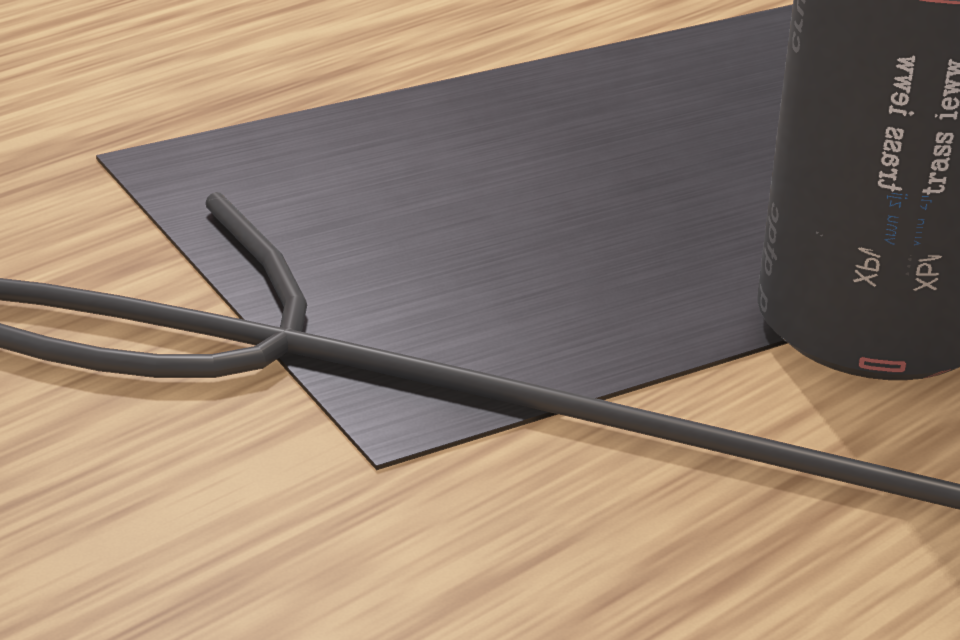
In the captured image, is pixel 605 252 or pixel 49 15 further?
pixel 49 15

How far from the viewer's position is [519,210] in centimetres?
68.4

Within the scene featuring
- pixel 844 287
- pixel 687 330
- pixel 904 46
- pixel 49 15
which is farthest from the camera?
pixel 49 15

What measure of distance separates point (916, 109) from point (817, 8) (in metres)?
0.04

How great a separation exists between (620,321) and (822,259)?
7.0cm

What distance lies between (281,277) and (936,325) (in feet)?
0.64

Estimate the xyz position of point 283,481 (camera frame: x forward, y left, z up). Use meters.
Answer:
(0.554, 0.053, -0.043)

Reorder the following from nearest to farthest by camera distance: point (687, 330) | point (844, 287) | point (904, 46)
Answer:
point (904, 46) < point (844, 287) < point (687, 330)

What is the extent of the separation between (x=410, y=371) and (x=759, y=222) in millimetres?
153

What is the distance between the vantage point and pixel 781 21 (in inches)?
32.51

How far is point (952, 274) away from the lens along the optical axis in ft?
1.90

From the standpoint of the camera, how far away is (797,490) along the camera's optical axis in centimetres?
55.9

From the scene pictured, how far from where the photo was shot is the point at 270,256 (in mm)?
639

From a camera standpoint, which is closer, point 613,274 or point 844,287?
point 844,287

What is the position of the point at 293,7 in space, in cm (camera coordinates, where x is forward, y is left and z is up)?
(82.5, 7.5, 12.5)

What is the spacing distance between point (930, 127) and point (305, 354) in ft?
0.62

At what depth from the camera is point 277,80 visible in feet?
2.52

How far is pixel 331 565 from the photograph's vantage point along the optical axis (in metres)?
0.52

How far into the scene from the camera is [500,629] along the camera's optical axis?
0.51 m

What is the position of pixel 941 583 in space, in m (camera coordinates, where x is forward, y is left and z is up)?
(0.527, -0.118, -0.067)

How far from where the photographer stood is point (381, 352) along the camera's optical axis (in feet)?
1.95

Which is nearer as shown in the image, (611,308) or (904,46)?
(904,46)

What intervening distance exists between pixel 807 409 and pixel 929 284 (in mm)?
50
